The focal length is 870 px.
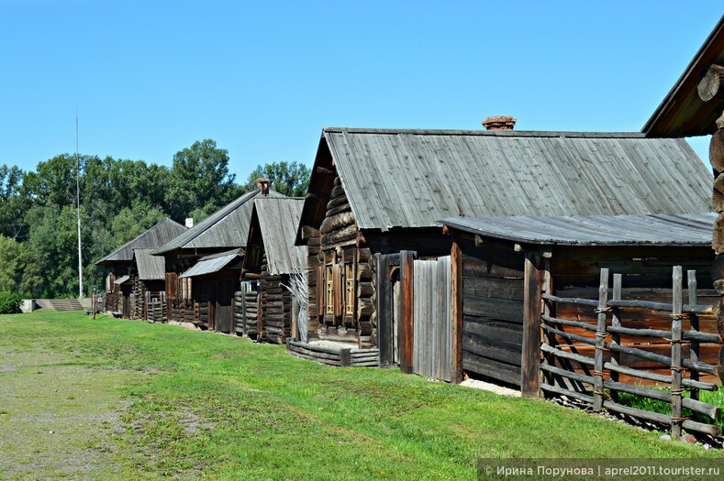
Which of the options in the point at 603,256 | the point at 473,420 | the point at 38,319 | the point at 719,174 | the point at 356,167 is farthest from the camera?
the point at 38,319

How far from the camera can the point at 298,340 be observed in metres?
24.4

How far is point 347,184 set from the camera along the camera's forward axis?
1931 centimetres

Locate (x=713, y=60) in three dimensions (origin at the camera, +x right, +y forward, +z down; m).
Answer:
(3.24, 8.02, -1.67)

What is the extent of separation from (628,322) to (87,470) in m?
7.76

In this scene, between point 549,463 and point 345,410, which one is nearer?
point 549,463

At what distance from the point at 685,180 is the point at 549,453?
48.8ft

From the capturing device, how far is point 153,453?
8.70 metres

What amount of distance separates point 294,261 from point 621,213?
10.2 metres

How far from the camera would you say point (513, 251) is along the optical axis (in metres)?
12.6

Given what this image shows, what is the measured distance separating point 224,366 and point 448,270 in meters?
6.67

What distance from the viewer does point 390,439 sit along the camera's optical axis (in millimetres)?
9297

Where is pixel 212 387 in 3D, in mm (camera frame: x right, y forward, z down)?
(-2406, 13969, 2361)

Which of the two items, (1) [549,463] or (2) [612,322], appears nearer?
(1) [549,463]

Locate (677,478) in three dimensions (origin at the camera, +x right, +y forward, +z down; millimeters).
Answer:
(2652, 7297, 2004)

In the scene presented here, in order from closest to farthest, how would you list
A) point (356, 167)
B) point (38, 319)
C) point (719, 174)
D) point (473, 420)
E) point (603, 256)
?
point (719, 174) < point (473, 420) < point (603, 256) < point (356, 167) < point (38, 319)

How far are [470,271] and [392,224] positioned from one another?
14.7ft

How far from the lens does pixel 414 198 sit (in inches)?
761

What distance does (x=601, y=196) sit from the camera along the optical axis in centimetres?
2028

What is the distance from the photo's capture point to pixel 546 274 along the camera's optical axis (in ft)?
39.2

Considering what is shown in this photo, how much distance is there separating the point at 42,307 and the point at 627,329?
7016 cm

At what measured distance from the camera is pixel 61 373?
673 inches
